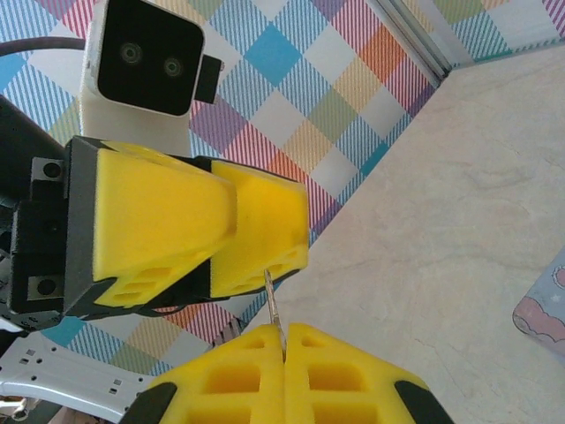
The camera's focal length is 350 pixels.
Query: Report the point-to-point distance between point (412, 287) and point (439, 237). Report lengths in m. Reply in plain English.
Result: 0.079 meters or so.
Query: How far is point (113, 299) from point (137, 176) in m? Reply in plain English.
Result: Just about 0.041 meters.
Query: Does the gap between the lens and point (137, 176) exceed 0.04 meters?
Result: Yes.
Query: Hey, which is nearer the camera, point (485, 358) or point (412, 287)? Reply in plain English.
Result: Point (485, 358) sits closer.
Query: Assess if point (333, 164) is at a larger distance from the camera than point (113, 299).
Result: Yes.
Query: Camera distance of point (86, 364) in m? Reply in plain English.
Result: 0.408 meters.
Query: From this vantage point, how far off is point (439, 237) in m? Reply in plain English.
Result: Roughly 0.467 meters from the viewpoint.
